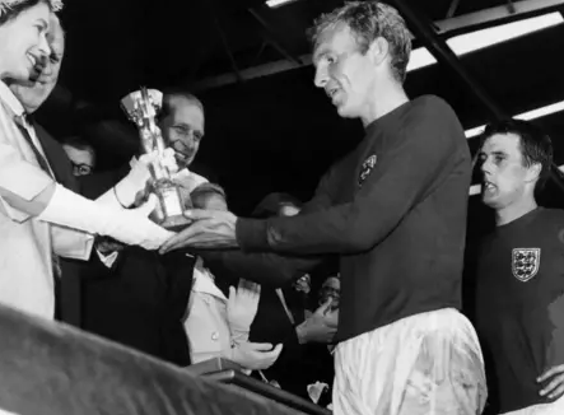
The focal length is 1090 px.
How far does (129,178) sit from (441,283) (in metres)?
0.76

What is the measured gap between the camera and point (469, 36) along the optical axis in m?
8.77

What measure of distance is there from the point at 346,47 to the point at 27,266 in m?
0.96

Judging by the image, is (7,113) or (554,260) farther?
(554,260)

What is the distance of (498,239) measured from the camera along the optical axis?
3.29m

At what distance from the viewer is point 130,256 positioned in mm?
3262

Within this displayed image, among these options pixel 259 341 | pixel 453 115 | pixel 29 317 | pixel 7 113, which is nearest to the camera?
pixel 29 317

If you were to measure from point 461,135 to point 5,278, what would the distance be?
1.07 meters

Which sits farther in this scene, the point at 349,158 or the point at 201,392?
the point at 349,158

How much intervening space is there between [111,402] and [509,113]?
8676 mm

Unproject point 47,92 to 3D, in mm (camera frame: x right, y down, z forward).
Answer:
(-573, -282, 2664)

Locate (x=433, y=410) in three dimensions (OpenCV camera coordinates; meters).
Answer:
(0.31, 0.41, 2.20)

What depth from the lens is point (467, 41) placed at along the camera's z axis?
29.1 feet

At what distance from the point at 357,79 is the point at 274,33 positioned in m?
5.34

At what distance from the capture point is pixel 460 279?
7.68 feet

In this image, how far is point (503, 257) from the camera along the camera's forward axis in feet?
10.6

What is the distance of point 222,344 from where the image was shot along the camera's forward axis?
3.66 m

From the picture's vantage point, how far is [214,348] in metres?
3.63

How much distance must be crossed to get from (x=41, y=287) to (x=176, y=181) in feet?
1.62

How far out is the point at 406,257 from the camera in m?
2.30

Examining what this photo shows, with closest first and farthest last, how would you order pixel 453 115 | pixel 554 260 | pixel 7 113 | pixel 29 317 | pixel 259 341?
pixel 29 317 < pixel 7 113 < pixel 453 115 < pixel 554 260 < pixel 259 341

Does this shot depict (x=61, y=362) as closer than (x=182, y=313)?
Yes

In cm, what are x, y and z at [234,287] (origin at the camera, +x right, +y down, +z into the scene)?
(-18, 30, 406)
